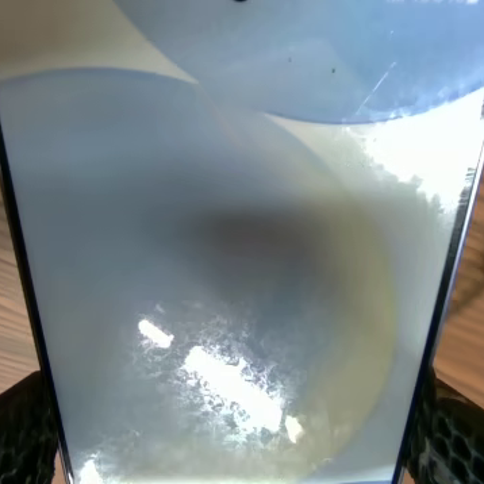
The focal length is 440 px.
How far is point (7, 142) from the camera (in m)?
0.066
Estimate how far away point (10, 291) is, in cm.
17.6
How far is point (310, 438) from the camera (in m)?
0.090
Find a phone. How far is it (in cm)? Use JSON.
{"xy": [239, 138], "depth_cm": 6.6}
